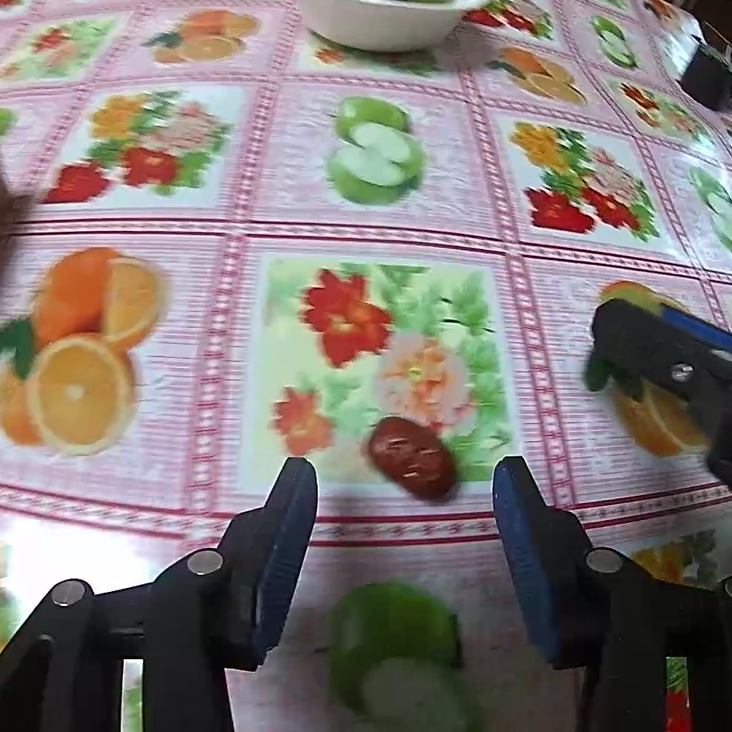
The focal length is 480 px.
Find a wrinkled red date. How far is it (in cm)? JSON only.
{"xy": [403, 451], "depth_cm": 14.4}
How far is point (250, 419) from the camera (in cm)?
15.5
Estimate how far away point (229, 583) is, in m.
0.075
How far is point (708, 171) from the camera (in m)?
0.305
